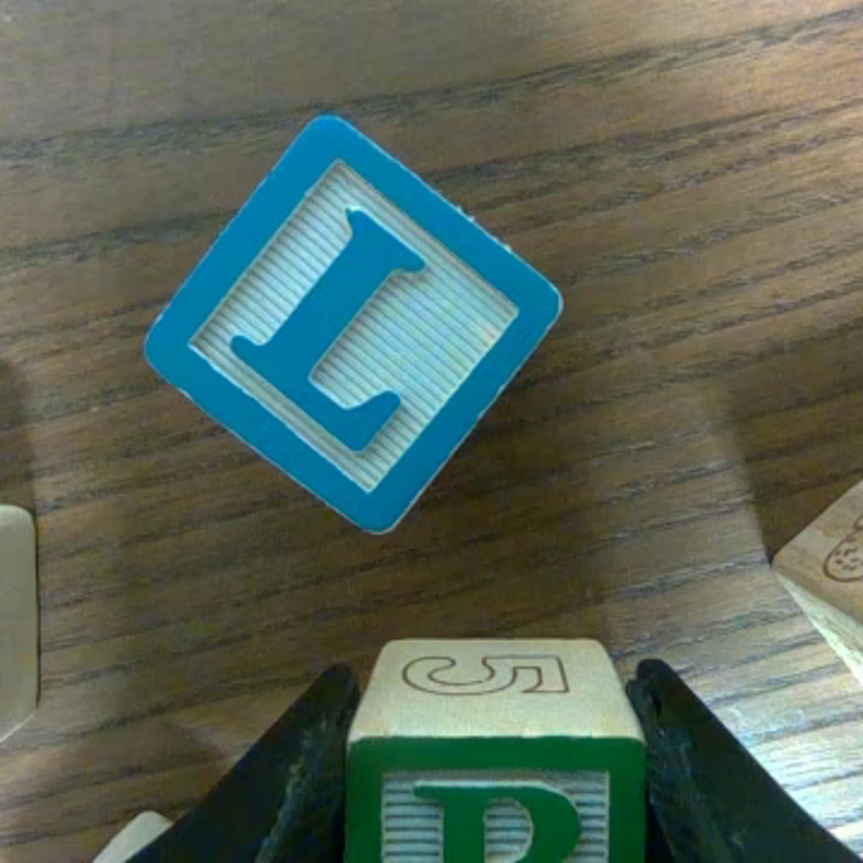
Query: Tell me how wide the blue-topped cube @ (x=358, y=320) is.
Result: Around 3.0 centimeters, I'd say.
